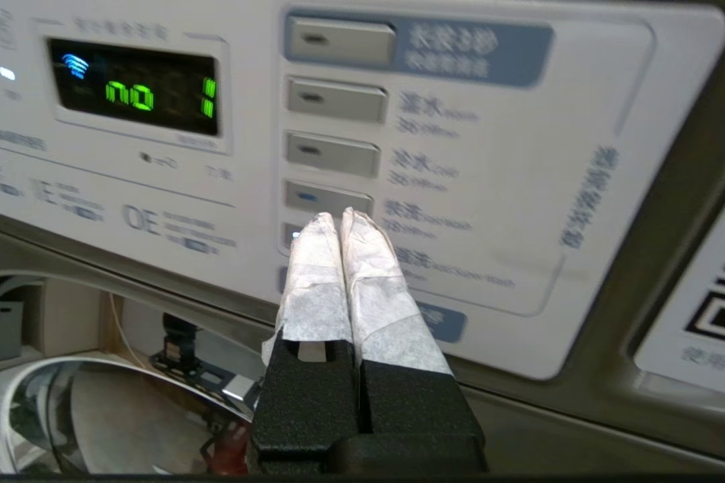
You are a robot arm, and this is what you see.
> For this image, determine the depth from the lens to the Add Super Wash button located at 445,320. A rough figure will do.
Around 15 cm.
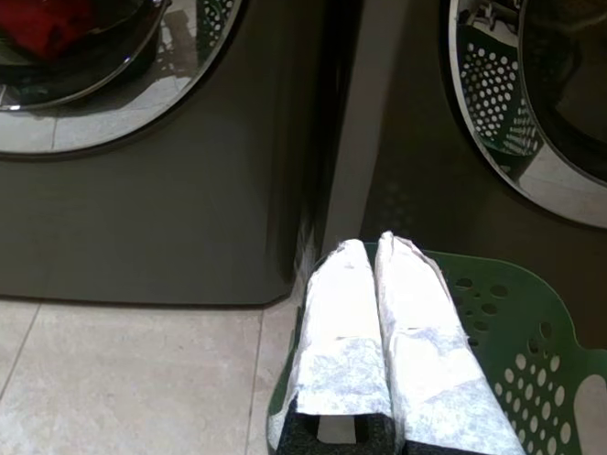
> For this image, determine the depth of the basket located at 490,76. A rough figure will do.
Around 58 cm.
